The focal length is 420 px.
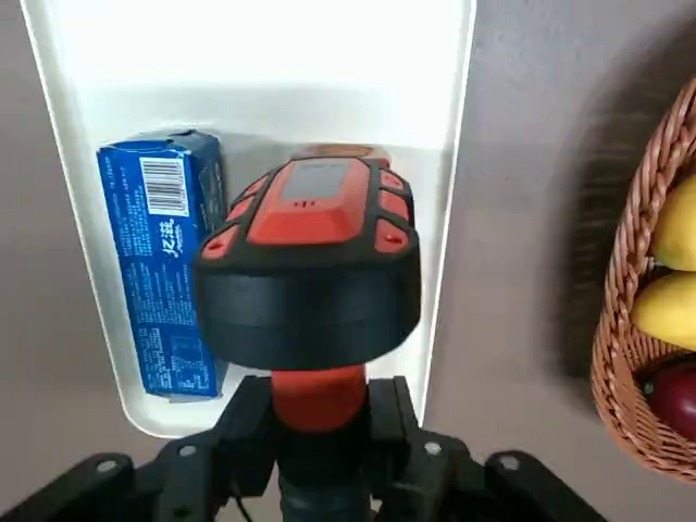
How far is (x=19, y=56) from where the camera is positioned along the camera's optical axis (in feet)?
0.868

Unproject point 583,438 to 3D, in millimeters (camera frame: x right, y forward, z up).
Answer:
(214, 385, -160)

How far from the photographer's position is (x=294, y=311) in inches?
3.39

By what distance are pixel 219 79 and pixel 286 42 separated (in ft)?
0.161

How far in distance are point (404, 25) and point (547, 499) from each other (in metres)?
0.254

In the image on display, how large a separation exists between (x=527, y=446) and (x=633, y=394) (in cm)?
11.1

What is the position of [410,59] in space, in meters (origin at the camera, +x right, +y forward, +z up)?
(0.037, 0.258, 0.127)

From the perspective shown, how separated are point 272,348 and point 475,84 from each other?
240 mm

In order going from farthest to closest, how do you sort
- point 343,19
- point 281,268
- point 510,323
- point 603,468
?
point 603,468 > point 510,323 > point 343,19 > point 281,268

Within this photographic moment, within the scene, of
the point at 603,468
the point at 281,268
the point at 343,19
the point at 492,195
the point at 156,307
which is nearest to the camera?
the point at 281,268

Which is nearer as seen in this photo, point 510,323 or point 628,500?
point 510,323

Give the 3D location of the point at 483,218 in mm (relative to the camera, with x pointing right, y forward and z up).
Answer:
(94, 300, 34)

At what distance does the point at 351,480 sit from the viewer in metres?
0.121

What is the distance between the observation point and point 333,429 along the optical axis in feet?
0.376

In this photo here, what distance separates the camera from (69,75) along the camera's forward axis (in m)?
0.268

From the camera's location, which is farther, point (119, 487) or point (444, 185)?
point (444, 185)

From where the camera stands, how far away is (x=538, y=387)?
0.362 meters

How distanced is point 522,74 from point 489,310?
17.0cm

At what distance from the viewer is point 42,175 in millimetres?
296

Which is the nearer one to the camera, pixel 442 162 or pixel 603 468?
pixel 442 162

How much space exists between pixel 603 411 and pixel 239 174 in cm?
30.4

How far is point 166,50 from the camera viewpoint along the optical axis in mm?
260

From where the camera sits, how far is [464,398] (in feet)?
1.207
